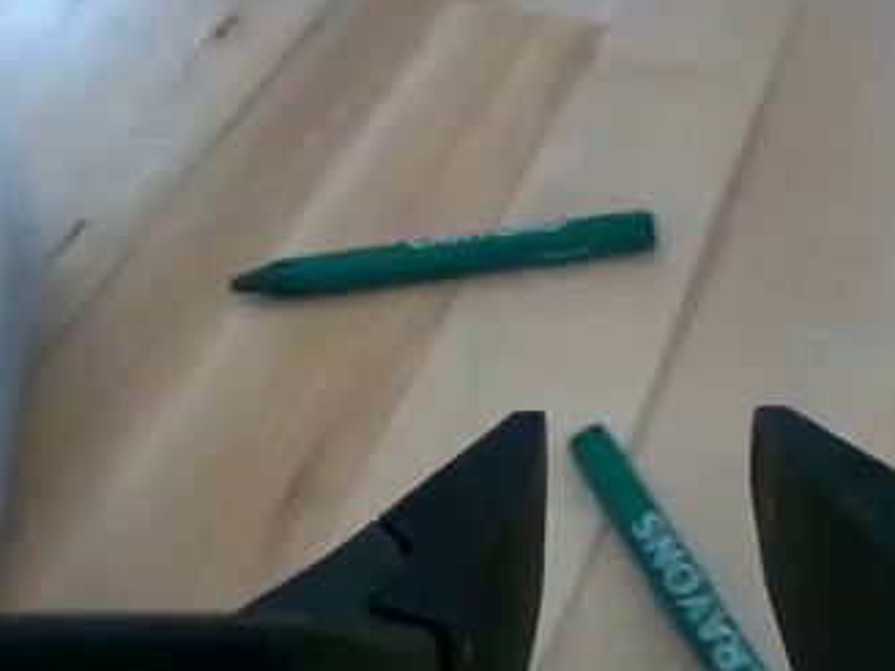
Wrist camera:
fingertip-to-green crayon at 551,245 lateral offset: left: 1.5 centimetres
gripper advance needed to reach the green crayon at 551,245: 8.0 centimetres
